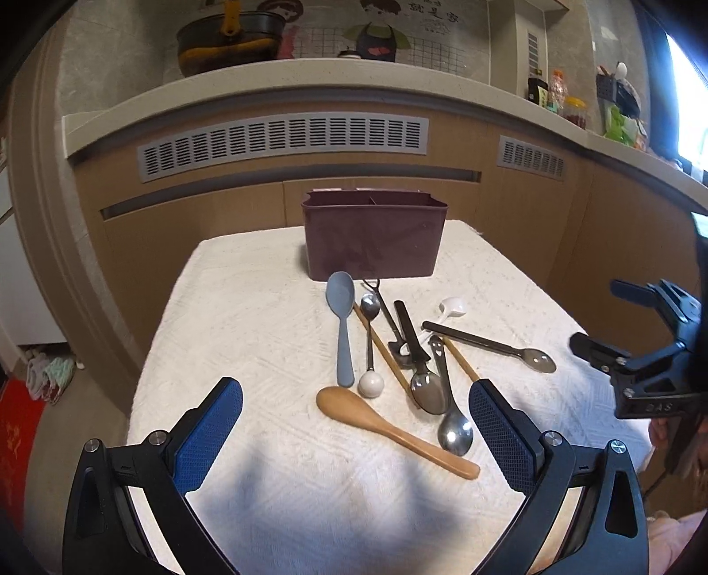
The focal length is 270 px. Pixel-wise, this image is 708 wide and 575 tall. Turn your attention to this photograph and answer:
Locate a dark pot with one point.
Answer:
(230,42)

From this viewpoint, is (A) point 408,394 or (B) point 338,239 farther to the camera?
(B) point 338,239

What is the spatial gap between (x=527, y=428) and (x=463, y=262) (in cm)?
38.9

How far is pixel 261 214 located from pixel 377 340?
0.376 meters

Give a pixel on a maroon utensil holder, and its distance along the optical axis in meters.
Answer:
[374,234], 0.330 meters

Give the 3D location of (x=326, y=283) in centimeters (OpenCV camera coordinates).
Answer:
(-3.8, -2.0, 36.0)

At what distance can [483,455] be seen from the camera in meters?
0.171

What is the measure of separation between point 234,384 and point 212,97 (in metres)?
0.492

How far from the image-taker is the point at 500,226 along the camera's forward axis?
2.084ft

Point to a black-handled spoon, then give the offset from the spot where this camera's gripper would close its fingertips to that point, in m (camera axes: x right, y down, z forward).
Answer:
(491, 347), offset (0.146, 0.017, 0.131)

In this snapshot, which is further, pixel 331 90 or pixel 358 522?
pixel 331 90

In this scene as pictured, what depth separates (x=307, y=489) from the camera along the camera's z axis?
15.5cm

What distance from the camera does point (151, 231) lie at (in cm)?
45.4

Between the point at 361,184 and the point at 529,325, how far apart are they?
1.318 feet

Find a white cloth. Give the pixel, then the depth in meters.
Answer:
[248,319], 0.297 meters

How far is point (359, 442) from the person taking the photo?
18.7 cm

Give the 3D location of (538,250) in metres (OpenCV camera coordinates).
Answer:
(0.585, -0.155, 0.716)

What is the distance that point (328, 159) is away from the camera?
1.535 ft

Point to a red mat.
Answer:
[17,437]

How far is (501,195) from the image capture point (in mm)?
581

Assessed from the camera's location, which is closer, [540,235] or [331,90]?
[331,90]

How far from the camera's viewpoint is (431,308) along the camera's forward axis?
0.323 meters

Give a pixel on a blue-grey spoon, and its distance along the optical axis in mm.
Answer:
(341, 322), 296 mm
